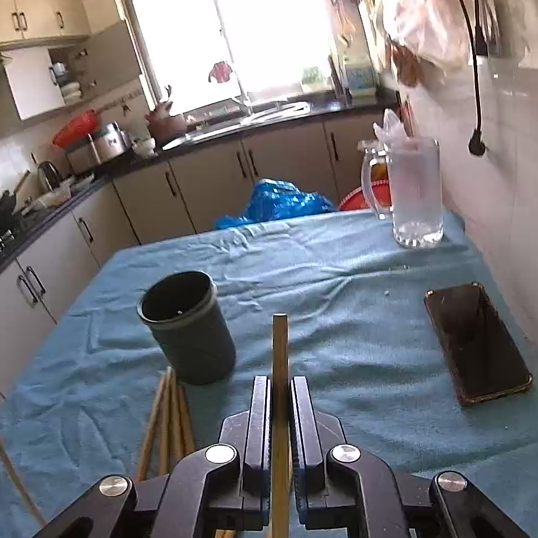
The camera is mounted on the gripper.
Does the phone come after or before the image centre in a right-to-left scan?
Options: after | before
before
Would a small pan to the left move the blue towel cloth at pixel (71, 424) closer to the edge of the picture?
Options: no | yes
no
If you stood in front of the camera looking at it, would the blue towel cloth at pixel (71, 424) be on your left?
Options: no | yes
no
